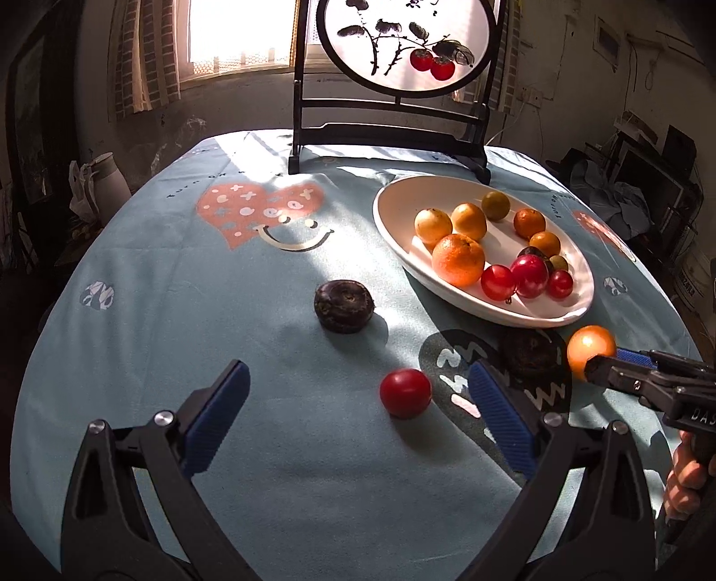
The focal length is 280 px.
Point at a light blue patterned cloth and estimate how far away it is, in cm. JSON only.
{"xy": [178, 313], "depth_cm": 18.4}
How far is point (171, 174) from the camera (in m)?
0.355
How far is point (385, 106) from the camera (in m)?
0.401
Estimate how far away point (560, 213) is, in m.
0.386
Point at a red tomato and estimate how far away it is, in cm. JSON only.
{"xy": [405, 392], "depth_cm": 14.4}
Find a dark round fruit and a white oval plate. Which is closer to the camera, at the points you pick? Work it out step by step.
Dark round fruit: at (343, 305), depth ≈ 19.0 cm
White oval plate: at (394, 214), depth ≈ 28.5 cm
Compare the depths: 19.0 < 28.5
Closer: dark round fruit
